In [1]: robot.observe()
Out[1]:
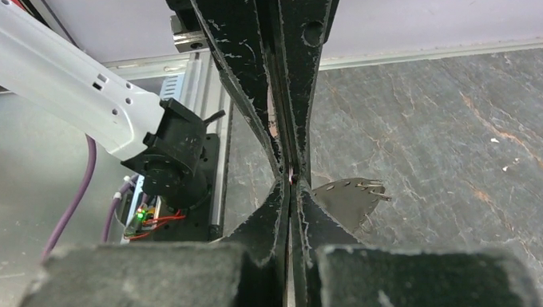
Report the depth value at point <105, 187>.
About 513 millimetres.
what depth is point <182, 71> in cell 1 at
Its depth is about 642 millimetres.
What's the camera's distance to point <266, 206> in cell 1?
Looks like 108 millimetres.
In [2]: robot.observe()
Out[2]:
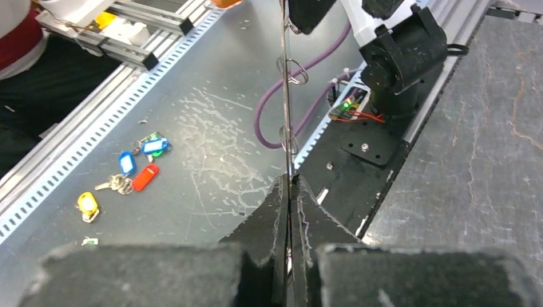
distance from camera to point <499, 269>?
31 millimetres or so.
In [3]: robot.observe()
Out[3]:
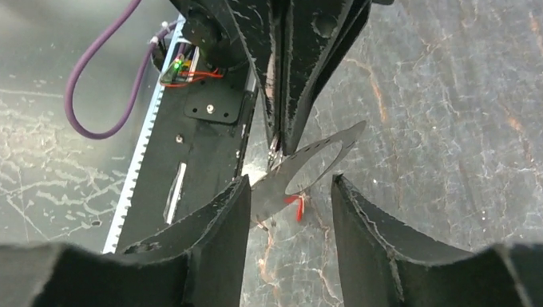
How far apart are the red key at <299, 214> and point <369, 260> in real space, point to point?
I'd say 340 millimetres.
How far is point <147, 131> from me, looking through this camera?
Depth: 438 millimetres.
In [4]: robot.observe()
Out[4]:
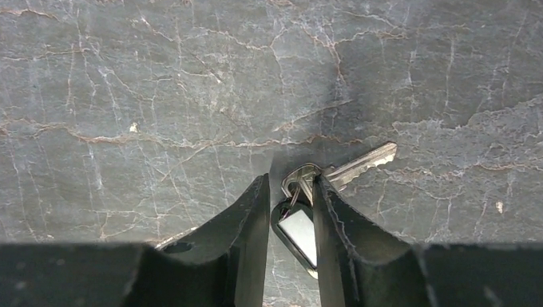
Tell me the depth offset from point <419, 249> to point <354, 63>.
About 104 millimetres.
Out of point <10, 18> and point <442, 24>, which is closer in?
The closer one is point <442, 24>.
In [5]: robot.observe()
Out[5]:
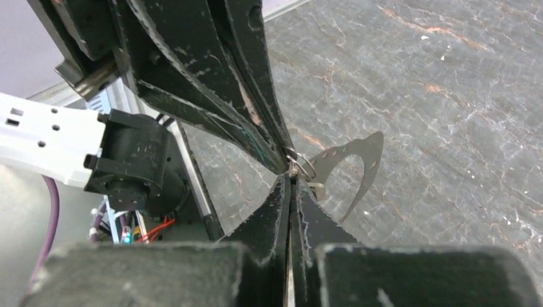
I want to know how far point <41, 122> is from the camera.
Approximately 311 millimetres.
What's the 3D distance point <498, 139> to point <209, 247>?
I'd say 461 millimetres.
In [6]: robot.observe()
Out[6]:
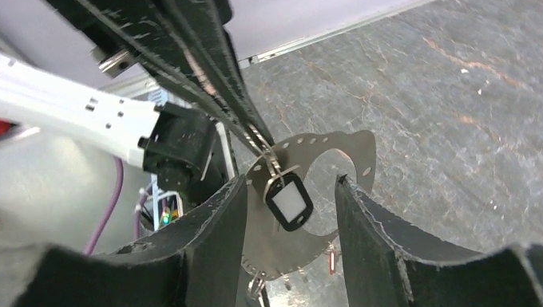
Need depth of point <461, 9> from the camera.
587 millimetres from the camera.
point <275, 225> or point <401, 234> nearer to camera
I'd say point <401, 234>.
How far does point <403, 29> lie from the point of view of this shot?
Around 592 millimetres.
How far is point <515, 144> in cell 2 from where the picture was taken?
Around 404 millimetres.
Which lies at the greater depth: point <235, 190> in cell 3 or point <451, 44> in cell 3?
The more distant is point <451, 44> in cell 3.
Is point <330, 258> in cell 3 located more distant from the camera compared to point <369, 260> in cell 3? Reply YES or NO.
YES
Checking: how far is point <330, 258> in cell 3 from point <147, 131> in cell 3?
They're about 268 millimetres apart.
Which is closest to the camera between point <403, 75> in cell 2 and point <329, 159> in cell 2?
Point <403, 75> in cell 2 sits closer.
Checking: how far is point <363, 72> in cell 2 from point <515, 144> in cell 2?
Roughly 209 millimetres in a straight line.
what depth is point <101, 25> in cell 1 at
625 millimetres or so.
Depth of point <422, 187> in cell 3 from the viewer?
Estimated at 400 millimetres.
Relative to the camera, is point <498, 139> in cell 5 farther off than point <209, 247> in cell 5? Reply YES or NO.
YES
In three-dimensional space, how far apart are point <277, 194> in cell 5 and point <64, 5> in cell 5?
Estimated: 80 millimetres.
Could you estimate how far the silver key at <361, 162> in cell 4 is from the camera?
Its depth is about 149 millimetres.
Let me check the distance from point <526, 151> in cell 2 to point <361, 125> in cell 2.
It's about 203 millimetres.
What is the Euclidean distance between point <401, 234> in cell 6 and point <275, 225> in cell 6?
About 109 millimetres.
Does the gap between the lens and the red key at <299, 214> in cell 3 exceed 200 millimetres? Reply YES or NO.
YES
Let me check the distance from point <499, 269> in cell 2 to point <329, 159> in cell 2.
My estimate is 437 millimetres.
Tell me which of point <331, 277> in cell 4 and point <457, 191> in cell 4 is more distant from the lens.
The more distant is point <457, 191> in cell 4.
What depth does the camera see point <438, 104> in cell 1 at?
513 millimetres.
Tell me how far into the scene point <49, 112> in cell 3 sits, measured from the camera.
That's 454 millimetres.
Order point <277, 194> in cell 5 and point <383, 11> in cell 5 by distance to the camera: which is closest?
Point <277, 194> in cell 5 sits closer.
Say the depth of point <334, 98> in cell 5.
The depth is 480 millimetres.
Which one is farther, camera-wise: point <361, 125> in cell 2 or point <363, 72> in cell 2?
I think point <361, 125> in cell 2.
